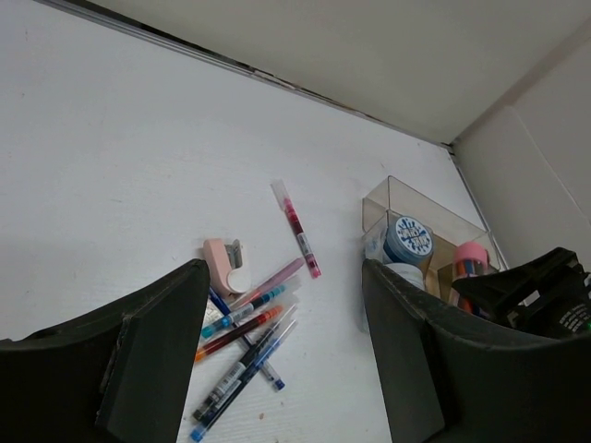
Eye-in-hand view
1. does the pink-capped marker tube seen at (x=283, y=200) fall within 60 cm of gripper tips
Yep
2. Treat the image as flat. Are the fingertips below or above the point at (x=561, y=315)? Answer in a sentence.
The fingertips appear above the point at (x=561, y=315) in the image.
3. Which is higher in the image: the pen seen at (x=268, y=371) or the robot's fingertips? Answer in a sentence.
In the image, the robot's fingertips appear higher than the pen seen at (x=268, y=371).
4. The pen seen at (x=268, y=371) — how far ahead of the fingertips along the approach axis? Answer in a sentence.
In the gripper's forward direction, the gap from the tips to the pen seen at (x=268, y=371) measures 2.9 cm.
